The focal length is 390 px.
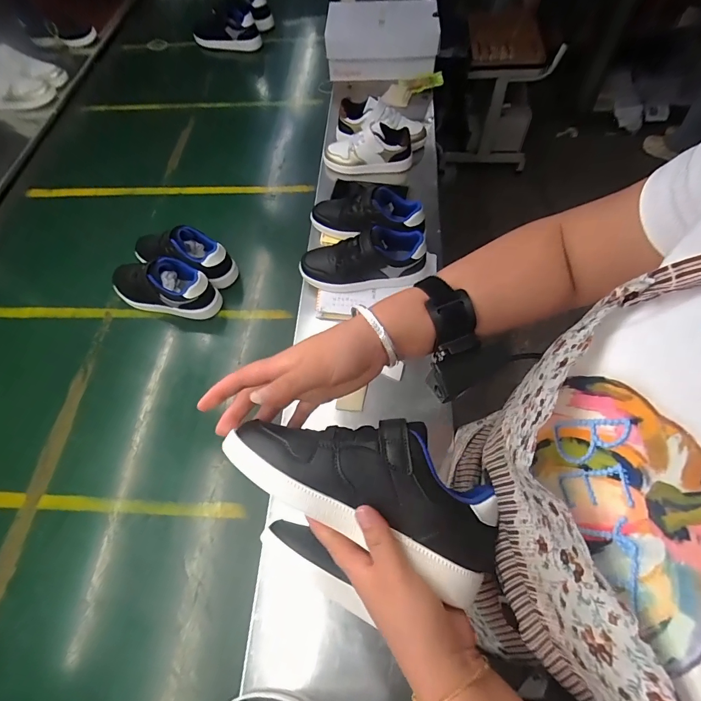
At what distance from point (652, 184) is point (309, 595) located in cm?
54.6

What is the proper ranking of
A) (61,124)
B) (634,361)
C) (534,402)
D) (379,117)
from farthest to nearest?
1. (61,124)
2. (379,117)
3. (534,402)
4. (634,361)

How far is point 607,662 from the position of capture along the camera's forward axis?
0.161 m

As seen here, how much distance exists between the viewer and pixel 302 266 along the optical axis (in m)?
0.705

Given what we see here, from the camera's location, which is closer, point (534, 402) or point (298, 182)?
point (534, 402)

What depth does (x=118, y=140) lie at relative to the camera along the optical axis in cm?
118.3

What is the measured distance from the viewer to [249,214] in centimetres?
132.7

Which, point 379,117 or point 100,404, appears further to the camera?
point 379,117

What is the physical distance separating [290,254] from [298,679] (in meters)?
1.312

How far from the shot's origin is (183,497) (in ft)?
2.107

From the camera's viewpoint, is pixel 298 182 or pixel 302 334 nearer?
pixel 302 334

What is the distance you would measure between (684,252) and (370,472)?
0.756 ft

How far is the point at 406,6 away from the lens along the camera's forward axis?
0.952 m

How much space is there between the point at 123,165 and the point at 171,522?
3.837 feet

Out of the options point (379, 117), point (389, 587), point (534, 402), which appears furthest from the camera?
point (379, 117)

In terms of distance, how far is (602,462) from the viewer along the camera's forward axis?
0.618ft

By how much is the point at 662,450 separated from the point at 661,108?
231.5cm

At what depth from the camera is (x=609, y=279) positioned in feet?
1.057

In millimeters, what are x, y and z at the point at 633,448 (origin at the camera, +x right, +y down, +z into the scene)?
(129, 45, 178)

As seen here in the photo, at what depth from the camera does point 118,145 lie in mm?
1190

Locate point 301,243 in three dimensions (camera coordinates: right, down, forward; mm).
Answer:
(-188, -408, 1483)

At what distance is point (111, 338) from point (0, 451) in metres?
0.410

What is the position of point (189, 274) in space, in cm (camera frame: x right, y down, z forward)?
(-30.2, -14.2, 73.3)
